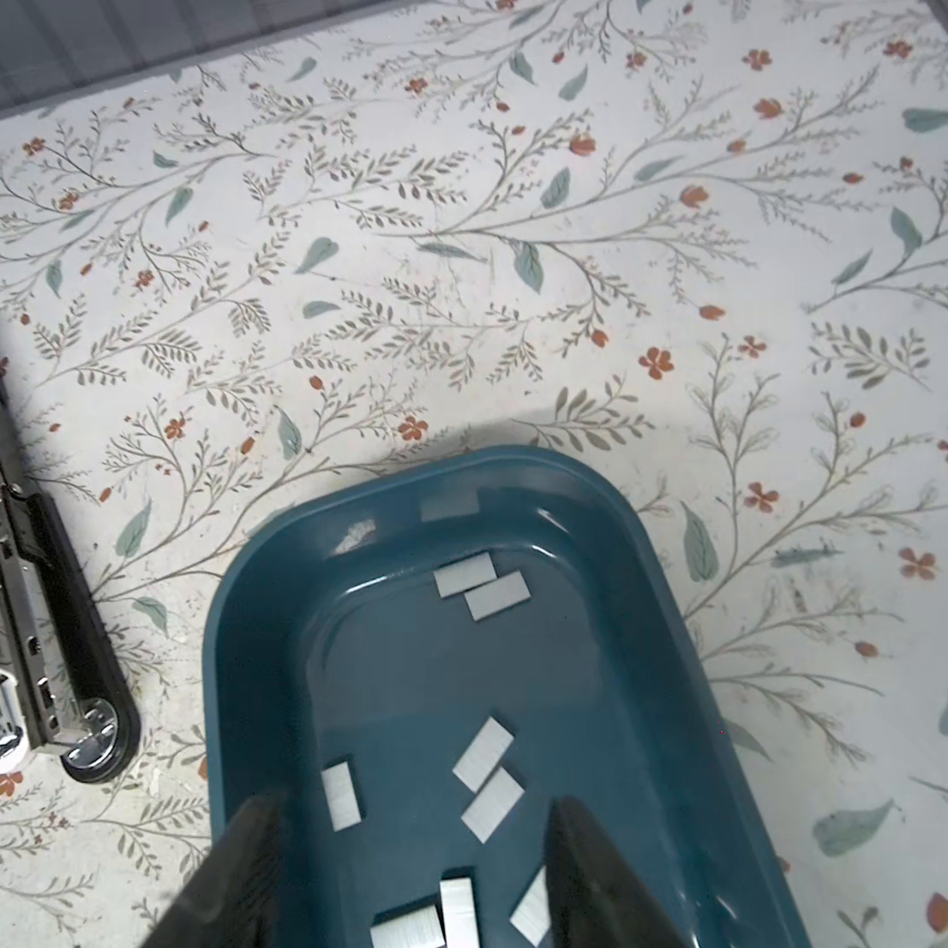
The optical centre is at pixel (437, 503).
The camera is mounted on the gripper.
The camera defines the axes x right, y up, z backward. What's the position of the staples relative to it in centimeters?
[1.8, -14.5, -21.8]
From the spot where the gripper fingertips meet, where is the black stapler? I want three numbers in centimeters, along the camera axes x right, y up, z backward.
[-19.7, 2.7, -19.3]
